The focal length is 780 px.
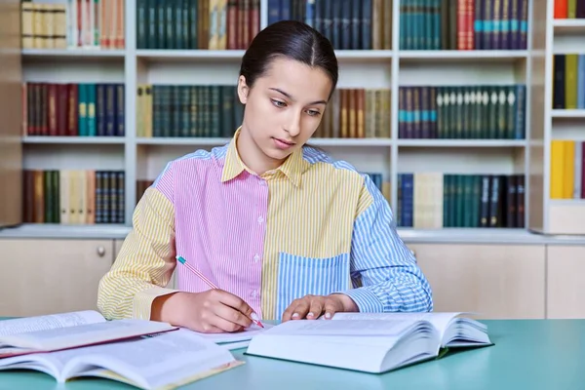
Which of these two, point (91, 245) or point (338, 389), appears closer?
point (338, 389)

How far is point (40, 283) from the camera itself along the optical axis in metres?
3.02

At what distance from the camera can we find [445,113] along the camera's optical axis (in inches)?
125

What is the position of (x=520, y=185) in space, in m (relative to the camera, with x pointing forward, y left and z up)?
(3.17, -0.92, 0.04)

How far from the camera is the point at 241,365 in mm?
1025

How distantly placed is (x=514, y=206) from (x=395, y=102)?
644 mm

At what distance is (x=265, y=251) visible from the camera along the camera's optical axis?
1.70 meters

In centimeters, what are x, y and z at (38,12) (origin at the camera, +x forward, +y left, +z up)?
(319, 104, 75)

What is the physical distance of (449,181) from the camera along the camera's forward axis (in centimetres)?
318

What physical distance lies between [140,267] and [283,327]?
53cm

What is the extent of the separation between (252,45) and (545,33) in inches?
65.0

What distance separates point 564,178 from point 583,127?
36 cm

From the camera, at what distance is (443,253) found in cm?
296

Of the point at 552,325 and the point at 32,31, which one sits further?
the point at 32,31

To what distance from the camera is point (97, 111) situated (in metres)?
3.21

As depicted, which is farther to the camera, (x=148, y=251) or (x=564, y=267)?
(x=564, y=267)

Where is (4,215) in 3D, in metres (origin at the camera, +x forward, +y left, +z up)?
(3.04, 1.12, -0.08)

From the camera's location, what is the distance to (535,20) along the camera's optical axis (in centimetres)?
309

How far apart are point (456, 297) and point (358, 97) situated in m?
0.88

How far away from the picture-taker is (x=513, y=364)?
1068 mm

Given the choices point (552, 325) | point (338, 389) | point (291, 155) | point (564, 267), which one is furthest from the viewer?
point (564, 267)

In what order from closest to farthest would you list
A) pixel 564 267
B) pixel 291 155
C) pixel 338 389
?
pixel 338 389 < pixel 291 155 < pixel 564 267

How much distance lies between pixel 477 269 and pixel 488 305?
141mm
